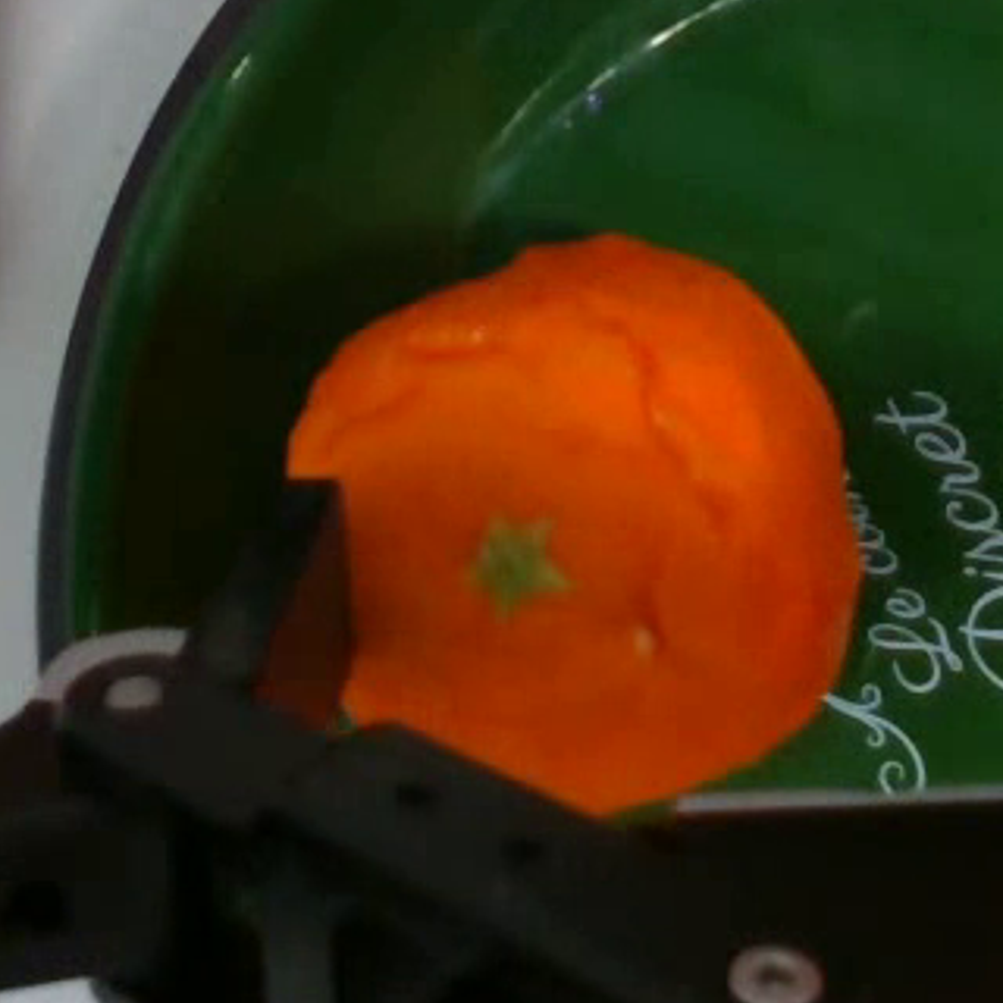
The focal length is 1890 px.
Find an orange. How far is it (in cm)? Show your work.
Position in the image: (575, 518)
Opposite edges: (300, 414), (855, 611)
Size in pixels = √((855 - 300)² + (611 - 414)²) = 589 px
Real size ≈ 5.9 cm
Depth = focal length · real size / size in pixels = 1890 · 5.9 / 589 = 18.9 cm
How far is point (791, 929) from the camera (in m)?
0.096
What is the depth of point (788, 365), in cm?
19.0
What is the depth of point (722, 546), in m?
0.178
